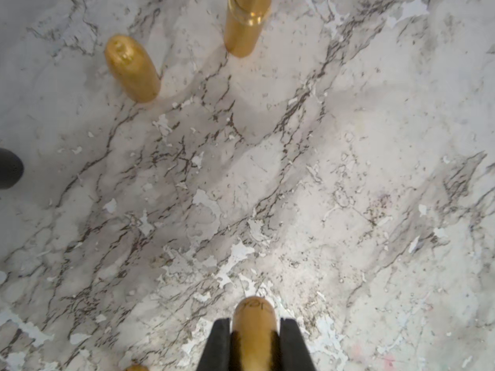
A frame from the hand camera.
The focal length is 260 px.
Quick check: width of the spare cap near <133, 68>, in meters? Maybe 0.017 m.
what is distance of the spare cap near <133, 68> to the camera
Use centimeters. Roughly 11.0 cm from the viewpoint.
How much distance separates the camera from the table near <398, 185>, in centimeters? The table near <398, 185> sits about 16.8 cm away.
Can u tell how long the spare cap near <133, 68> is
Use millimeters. I'd guess 36 mm.
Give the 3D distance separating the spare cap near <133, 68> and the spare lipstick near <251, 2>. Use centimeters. Best guess: 5.5 cm.
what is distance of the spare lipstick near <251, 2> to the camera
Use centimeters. Estimated at 10.5 cm.
